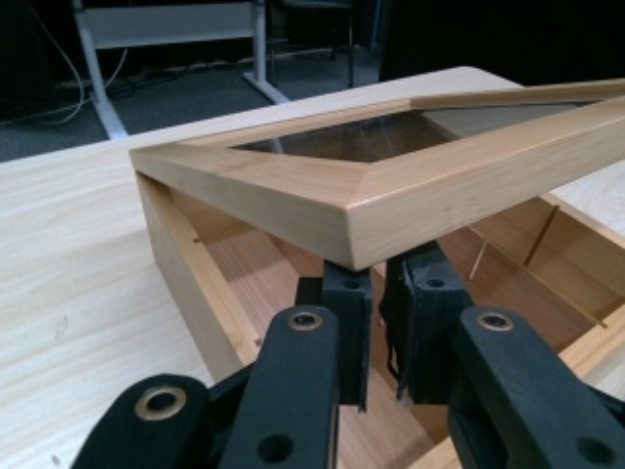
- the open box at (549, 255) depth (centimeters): 27
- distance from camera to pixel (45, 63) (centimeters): 160
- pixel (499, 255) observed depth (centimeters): 22
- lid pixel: (432, 176)
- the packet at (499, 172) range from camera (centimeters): not in view
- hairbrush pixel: can't see any hairbrush
